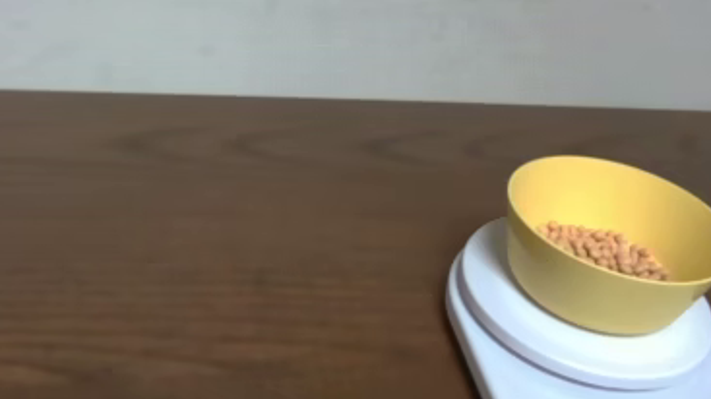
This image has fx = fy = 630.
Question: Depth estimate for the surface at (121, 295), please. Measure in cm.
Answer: 35.3

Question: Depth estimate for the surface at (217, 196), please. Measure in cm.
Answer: 45.2

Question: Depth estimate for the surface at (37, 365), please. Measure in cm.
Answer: 30.4

